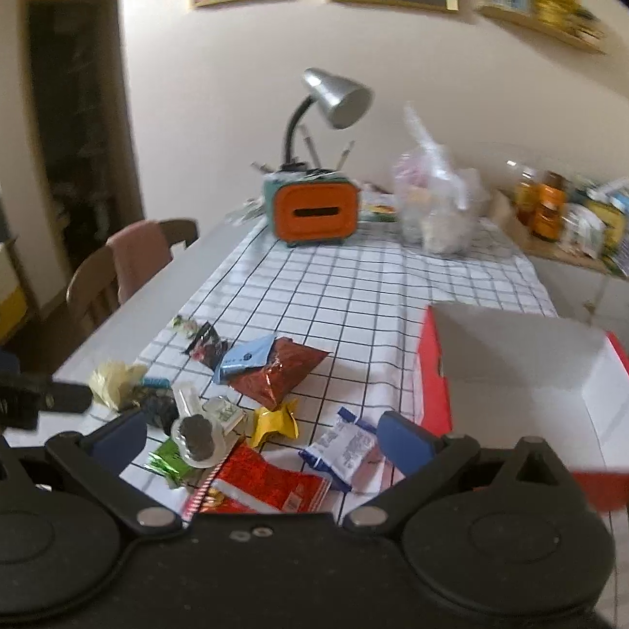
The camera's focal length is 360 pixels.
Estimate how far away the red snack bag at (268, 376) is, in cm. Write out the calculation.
Real span ≈ 8.5 cm
Edges: (249, 397), (300, 344)
Span in the image = √((300 - 249)² + (397 - 344)²) = 74 px
Distance from the camera = focal length × real span / span in the image = 360 × 8.5 / 74 = 41.4 cm
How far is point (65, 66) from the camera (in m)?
2.176
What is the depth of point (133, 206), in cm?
272.9
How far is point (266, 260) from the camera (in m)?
0.733
